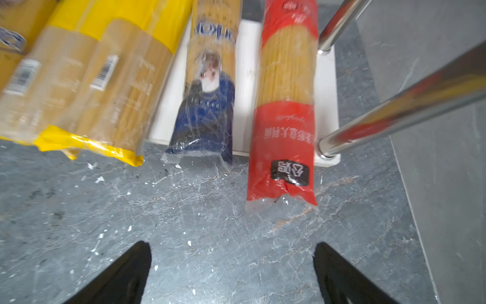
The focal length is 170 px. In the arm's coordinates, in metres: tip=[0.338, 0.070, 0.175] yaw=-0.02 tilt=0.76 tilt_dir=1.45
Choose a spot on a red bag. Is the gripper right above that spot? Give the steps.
Red bag: pixel (285, 118)
Going straight down, the gripper lands at: (220, 221)
Error right in the image: about 0.066 m
Error up in the image: about 0.106 m
Image right, in the arm's axes = (cos(yaw), sin(yaw)) = (cos(-0.02), sin(-0.02)) = (1.000, -0.020)
Image up, in the arm's axes = (-sin(yaw), cos(yaw)) = (0.020, 1.000)
Move = error right * image right + error up * image up = 0.066 * (1.000, -0.020) + 0.106 * (0.020, 1.000) = (0.068, 0.105) m
Goal = tip + move = (0.338, 0.070) + (0.068, 0.105) = (0.406, 0.175) m
Distance to move = sqrt(0.068^2 + 0.105^2) = 0.125 m
Lined up (within 0.02 m)? 0.125 >= 0.02, so no
